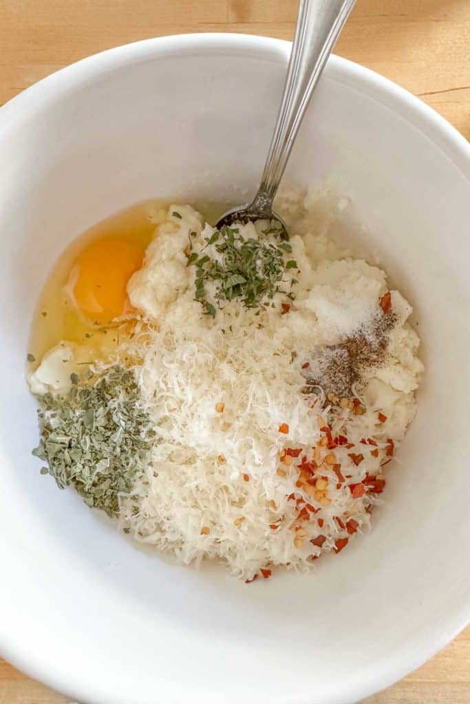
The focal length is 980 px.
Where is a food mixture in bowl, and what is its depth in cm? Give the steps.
Location: (225, 384)
Opposite edges: (38, 305), (391, 458)
Span in the image = sqrt((391 - 38)^2 + (458 - 305)^2) = 385 px
True span ≈ 17.3 cm
Depth = focal length * true span / span in the image = 980 * 17.3 / 385 = 44.0 cm
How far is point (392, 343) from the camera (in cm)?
43.8
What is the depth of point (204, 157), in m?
0.44
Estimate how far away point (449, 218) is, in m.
0.40
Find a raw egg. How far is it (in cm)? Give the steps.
Location: (104, 278)
Opposite edges: (87, 318), (120, 238)
Span in the image = sqrt((120 - 87)^2 + (318 - 238)^2) = 87 px
True span ≈ 4.1 cm
Depth = focal length * true span / span in the image = 980 * 4.1 / 87 = 46.2 cm
